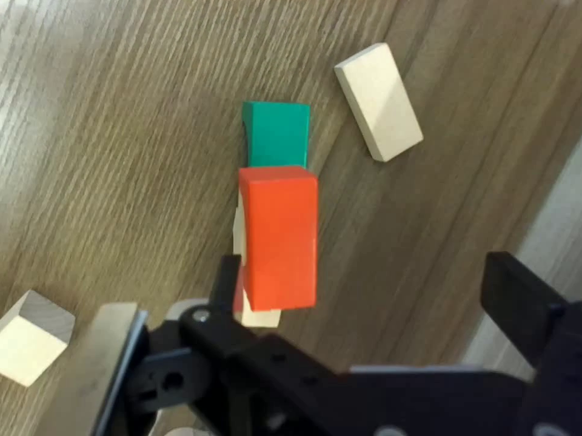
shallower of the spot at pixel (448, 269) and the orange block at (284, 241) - the orange block at (284, 241)
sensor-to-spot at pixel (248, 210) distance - 18.9 cm
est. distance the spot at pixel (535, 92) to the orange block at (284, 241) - 20.5 cm
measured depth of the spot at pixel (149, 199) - 24.3 cm
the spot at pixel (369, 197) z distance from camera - 27.6 cm
